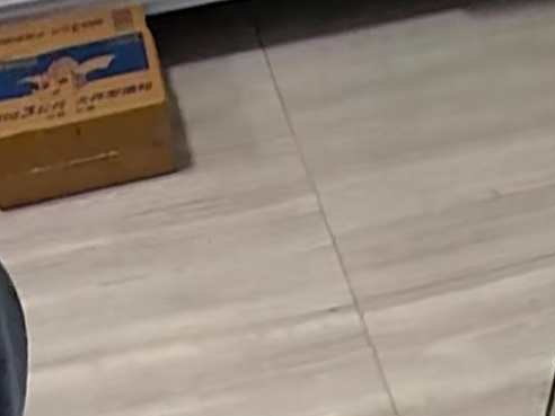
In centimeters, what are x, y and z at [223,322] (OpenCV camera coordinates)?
(-4.9, 10.6, 76.2)

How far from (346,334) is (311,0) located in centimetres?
51.6

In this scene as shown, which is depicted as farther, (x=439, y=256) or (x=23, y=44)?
(x=23, y=44)

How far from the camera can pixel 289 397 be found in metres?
0.70

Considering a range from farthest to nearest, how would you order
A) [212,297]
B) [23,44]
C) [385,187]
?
[23,44]
[385,187]
[212,297]

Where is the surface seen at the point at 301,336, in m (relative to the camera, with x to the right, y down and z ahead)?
(0.022, 0.115, 0.741)

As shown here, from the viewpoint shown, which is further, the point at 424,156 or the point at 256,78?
the point at 256,78

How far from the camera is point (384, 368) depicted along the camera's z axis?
71.2 centimetres

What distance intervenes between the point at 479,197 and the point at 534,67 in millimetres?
220

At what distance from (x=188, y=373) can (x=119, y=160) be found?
0.902ft

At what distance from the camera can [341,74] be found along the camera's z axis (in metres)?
1.06

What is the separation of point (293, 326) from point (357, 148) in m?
0.25

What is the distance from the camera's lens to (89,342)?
76.0 cm

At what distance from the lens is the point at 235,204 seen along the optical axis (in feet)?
2.89

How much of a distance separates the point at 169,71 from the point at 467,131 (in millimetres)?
387

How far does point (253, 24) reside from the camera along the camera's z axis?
3.738 feet

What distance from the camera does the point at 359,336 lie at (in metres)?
0.73

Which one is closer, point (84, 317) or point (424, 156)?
point (84, 317)

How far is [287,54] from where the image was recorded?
3.654ft

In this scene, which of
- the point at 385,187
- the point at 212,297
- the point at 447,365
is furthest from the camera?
the point at 385,187

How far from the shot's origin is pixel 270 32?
115.1cm

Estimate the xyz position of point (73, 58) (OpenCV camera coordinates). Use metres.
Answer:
(-0.236, -0.174, 0.961)

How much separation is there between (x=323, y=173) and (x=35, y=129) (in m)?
0.31
